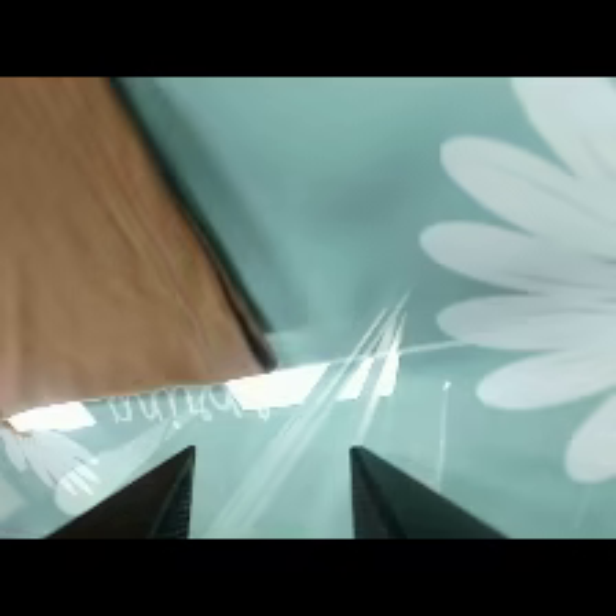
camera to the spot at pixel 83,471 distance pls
Roughly 35.5 centimeters from the viewpoint.

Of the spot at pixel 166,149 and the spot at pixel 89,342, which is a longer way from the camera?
The spot at pixel 89,342 is further.

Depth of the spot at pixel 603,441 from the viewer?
The depth is 16.4 centimeters.

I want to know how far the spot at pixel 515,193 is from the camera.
Roughly 13.5 centimeters from the viewpoint.

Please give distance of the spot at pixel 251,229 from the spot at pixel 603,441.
Roughly 10.9 centimeters in a straight line.

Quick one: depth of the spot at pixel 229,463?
The spot at pixel 229,463 sits about 26.8 centimeters away.

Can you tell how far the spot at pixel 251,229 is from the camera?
About 17.8 centimeters from the camera.

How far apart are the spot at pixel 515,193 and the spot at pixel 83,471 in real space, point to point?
I'd say 29.0 centimeters.

